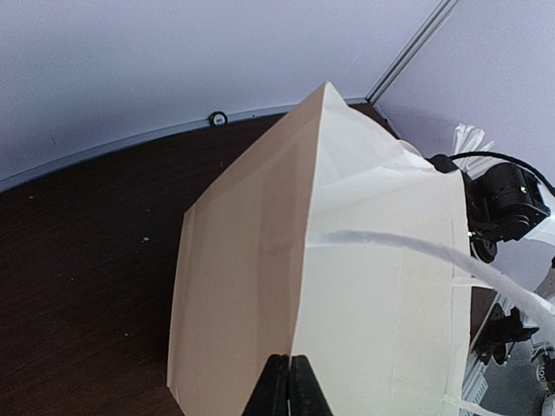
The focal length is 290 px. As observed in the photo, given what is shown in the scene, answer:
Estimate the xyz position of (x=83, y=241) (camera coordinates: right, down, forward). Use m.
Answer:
(-0.295, 0.035, 0.357)

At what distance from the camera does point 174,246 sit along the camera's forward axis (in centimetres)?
41.4

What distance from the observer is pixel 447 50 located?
25.29 inches

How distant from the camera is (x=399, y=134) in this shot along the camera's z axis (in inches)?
34.25

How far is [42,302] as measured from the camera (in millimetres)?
292

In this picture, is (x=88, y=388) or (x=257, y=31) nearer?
(x=88, y=388)

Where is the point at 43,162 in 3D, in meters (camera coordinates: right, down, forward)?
(-0.418, -0.095, 0.381)

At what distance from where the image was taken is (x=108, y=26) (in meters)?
0.277

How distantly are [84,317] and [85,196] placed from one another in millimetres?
189

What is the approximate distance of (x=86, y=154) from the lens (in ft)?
1.390

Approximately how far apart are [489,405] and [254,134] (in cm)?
84.5

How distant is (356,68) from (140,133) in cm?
56.4

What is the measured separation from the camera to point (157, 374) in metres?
0.319

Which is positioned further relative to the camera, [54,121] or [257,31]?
[257,31]

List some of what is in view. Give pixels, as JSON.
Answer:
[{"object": "paper bag", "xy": [364, 295]}]

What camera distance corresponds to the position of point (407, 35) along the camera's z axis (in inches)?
25.91

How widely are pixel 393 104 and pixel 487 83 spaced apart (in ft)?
1.044
